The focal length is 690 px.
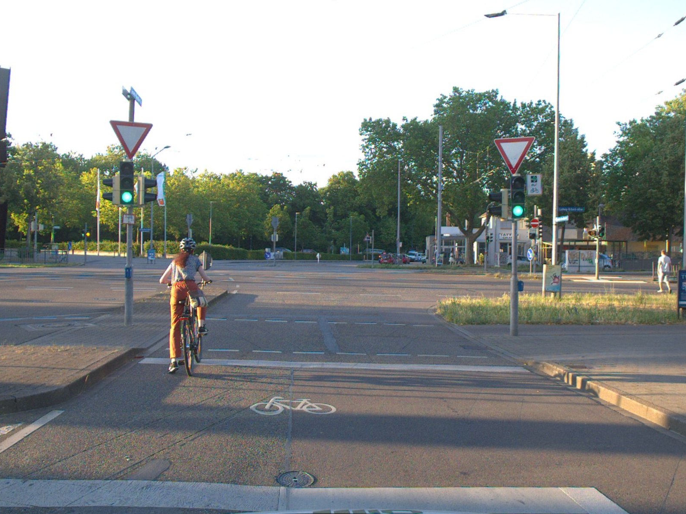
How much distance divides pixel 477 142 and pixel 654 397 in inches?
2377

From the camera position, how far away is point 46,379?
24.9ft

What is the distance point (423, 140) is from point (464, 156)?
415 cm

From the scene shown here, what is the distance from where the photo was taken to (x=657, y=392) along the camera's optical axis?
7.68 metres

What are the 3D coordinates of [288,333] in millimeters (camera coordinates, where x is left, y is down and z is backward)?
(1089, 1450, -13725)

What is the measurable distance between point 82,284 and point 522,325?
17474 millimetres

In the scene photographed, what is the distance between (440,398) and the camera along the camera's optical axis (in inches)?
307

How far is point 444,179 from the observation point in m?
75.3

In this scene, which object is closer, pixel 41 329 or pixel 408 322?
pixel 41 329

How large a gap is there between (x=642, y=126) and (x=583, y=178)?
18.5 metres

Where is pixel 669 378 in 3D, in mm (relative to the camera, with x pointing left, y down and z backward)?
(-3988, 1418, -8519)

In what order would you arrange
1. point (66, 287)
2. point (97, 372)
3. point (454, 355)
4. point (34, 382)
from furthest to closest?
point (66, 287), point (454, 355), point (97, 372), point (34, 382)

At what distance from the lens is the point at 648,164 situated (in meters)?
61.1

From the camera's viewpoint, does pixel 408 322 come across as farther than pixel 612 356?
Yes

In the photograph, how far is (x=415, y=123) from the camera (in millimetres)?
68131

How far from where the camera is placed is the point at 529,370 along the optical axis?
9989mm

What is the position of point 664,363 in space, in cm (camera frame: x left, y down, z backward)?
(-453, 144, -984)

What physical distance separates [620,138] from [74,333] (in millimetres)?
71126

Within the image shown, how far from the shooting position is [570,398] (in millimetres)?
7968

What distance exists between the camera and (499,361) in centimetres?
1092

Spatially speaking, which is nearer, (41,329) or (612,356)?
(612,356)

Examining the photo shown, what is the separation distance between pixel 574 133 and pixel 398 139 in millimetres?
15930

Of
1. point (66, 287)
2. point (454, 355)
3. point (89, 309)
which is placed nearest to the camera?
point (454, 355)
